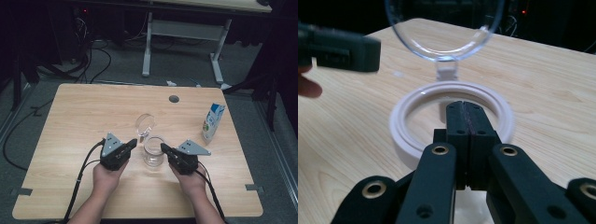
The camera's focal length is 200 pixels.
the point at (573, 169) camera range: 20.1 centimeters
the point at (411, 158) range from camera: 10.7 centimeters
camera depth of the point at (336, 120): 27.3 centimeters
